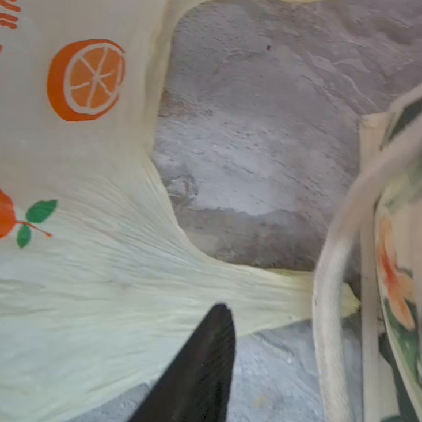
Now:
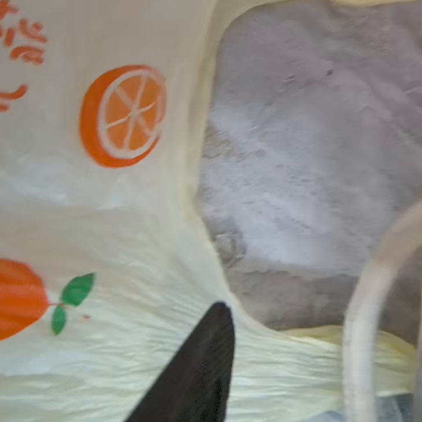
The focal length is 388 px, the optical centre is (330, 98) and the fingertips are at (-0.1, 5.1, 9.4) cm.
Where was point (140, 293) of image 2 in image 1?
[97, 219]
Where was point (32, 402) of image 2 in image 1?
out of view
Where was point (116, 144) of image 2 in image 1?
[79, 102]
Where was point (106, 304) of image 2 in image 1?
[67, 223]
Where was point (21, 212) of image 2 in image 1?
out of view
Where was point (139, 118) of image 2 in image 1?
[100, 82]
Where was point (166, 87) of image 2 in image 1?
[125, 57]
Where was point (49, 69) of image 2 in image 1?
[21, 34]
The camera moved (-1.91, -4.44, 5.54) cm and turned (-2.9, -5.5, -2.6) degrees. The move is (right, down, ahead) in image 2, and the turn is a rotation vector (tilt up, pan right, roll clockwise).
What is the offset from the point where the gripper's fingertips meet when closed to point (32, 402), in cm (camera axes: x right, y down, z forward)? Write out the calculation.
Match in image 1: out of view, so can't triangulate
Depth by eye: about 16.2 cm
Right of the camera: about -12.5 cm
Down from the camera: about 11.9 cm
From the fingertips = (right, down, depth) - fingertips = (-12.5, 11.9, 16.2) - (-0.1, 5.1, 9.4) = (-12.4, 6.8, 6.8) cm
Between the fingers? no
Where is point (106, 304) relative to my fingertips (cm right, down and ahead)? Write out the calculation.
Match in image 1: (67, 223)
Lens distortion: small
Corrected for the turn = (67, 223) rotated by (2.9, 5.5, 2.6) degrees = (117, 185)
Disparity in y = 185 - 304 = -119 px
Pixels from centre = 185 - 98 = 87 px
Depth = (focal length * move down - pixels from centre * move ahead) / disparity = (388 * (-4.44) - 87 * 5.54) / (-119) = (-1722.72 - 481.98) / (-119) = -2204.7 / (-119) = 18.5 cm
Right of the camera: about -10.7 cm
Down from the camera: about 9.1 cm
From the fingertips = (right, down, depth) - fingertips = (-10.7, 9.1, 18.5) - (-0.1, 5.1, 9.4) = (-10.6, 4.0, 9.1) cm
Between the fingers? no
